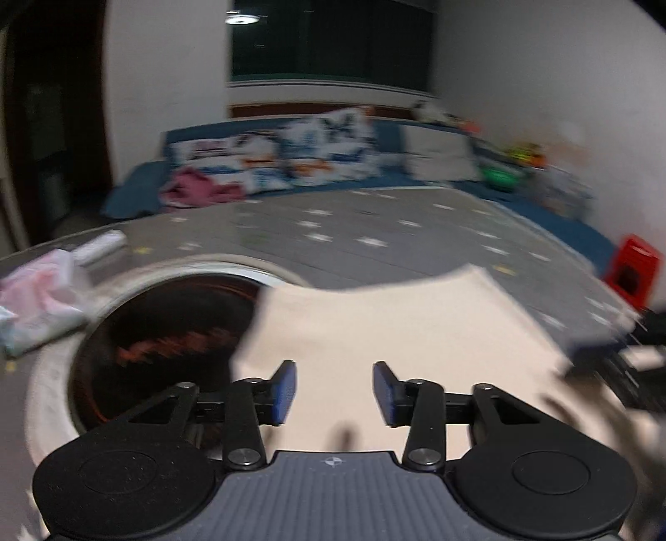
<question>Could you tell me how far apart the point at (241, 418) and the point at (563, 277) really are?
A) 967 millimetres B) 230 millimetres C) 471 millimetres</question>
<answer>C) 471 millimetres</answer>
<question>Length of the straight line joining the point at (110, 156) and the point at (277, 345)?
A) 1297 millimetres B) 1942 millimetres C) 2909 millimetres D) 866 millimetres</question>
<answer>B) 1942 millimetres</answer>
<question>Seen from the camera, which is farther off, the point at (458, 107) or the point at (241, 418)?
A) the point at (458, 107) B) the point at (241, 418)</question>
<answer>A) the point at (458, 107)</answer>
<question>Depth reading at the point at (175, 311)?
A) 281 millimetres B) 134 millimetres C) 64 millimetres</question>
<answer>A) 281 millimetres</answer>
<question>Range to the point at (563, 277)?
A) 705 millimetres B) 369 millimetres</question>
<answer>B) 369 millimetres</answer>
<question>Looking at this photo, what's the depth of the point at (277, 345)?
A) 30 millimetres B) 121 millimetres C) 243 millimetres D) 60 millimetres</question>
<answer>C) 243 millimetres</answer>
